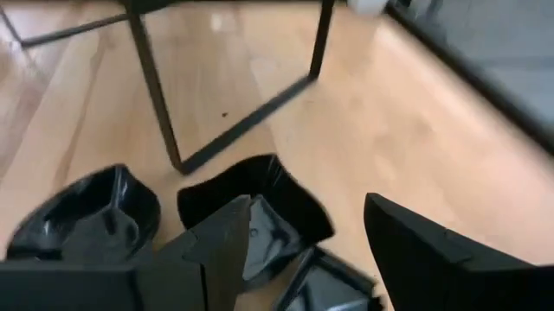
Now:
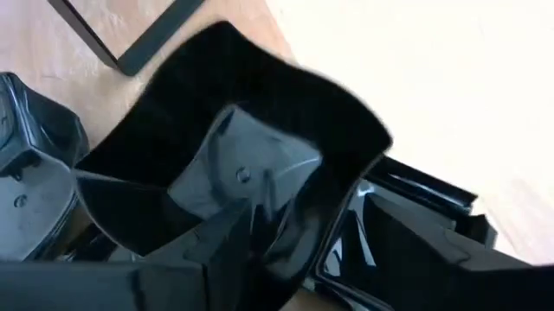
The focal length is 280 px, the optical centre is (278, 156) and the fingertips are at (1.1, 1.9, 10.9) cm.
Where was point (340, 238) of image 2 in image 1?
[295, 301]
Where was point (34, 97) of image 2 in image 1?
[130, 182]
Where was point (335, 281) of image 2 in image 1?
out of view
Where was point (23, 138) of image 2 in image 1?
[115, 201]
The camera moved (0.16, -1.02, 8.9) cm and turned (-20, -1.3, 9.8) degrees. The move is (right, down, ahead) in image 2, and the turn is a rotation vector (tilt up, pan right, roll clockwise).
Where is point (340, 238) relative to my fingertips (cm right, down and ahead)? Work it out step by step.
In image 1: (295, 301)
Lens distortion: small
Without the rotation = (295, 301) rotated by (20, 1.3, -9.8) degrees = (313, 188)
Shift in y = 188 - 238 = -50 px
Pixels from centre = 188 - 156 = 32 px
Depth = (focal length * move down - pixels from centre * move ahead) / shift = (280 * (-1.02) - 32 * 8.9) / (-50) = (-285.6 - 284.8) / (-50) = -570.4 / (-50) = 11.4 cm
Right of the camera = (x - centre x) * depth / focal length = (340 - 278) * 11.4 / 280 = 2.5 cm
Down from the camera = (y - centre y) * depth / focal length = (238 - 156) * 11.4 / 280 = 3.3 cm
From the fingertips = (right, down, depth) - fingertips = (2.5, 3.3, 11.4) - (1.1, 1.9, 10.9) = (1.4, 1.4, 0.5) cm
Would closing now pinch that exact spot? maybe
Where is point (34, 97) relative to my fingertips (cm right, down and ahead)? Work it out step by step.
In image 1: (130, 182)
Lens distortion: small
Without the rotation = (130, 182) rotated by (20, 1.3, -9.8) degrees = (134, 108)
Shift in x = 134 - 34 = 100 px
Pixels from centre = 134 - 278 = -144 px
Depth = (focal length * move right - pixels from centre * move ahead) / shift = (280 * 0.16 - (-144) * 8.9) / 100 = (44.8 - (-1281.6)) / 100 = 1326.4 / 100 = 13.3 cm
Right of the camera ~ -11.8 cm
Down from the camera ~ -2.9 cm
From the fingertips = (right, down, depth) - fingertips = (-11.8, -2.9, 13.3) - (1.1, 1.9, 10.9) = (-12.9, -4.8, 2.4) cm
Would closing now pinch that exact spot? no
